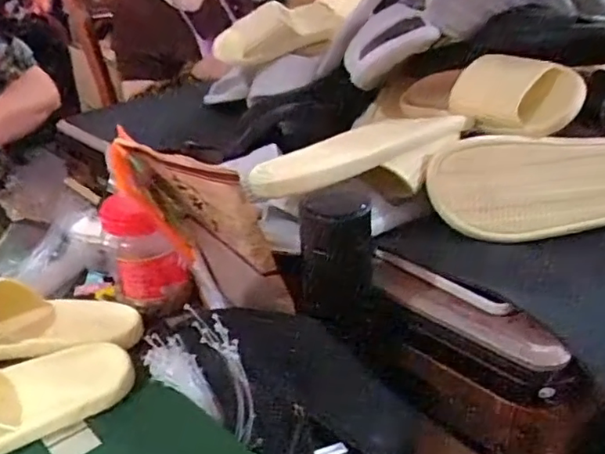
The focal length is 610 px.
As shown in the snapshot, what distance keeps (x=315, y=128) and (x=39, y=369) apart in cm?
45.5

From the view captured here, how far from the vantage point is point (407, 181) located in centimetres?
61.3

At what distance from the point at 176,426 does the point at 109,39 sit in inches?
54.78

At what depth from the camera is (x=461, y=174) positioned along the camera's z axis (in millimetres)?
620

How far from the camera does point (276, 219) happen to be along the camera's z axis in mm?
685

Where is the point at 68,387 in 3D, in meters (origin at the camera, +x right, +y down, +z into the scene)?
(-0.226, 0.155, 0.589)

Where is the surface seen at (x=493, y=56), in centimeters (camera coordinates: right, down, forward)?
(21.3, -19.0, 68.0)

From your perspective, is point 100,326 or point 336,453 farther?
point 100,326

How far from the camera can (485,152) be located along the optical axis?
62.0cm

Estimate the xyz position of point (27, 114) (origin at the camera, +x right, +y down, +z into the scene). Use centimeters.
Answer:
(-52.8, -21.5, 116.8)

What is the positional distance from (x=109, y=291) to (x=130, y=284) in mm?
56

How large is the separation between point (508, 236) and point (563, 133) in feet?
0.397

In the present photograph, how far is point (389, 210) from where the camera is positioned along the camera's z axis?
61.8cm

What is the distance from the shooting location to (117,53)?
171.1cm

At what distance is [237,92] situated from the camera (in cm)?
112.6

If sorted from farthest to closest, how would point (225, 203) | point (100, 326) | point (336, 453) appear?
point (100, 326)
point (225, 203)
point (336, 453)

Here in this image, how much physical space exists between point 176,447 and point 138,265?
0.759 feet

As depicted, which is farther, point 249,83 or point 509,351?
point 249,83

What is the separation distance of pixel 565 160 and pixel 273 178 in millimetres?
311

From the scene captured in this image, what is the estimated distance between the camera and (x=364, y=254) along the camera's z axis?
24.33 inches

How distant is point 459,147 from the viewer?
616 millimetres

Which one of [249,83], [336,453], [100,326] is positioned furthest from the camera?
[249,83]

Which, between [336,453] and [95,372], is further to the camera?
[95,372]
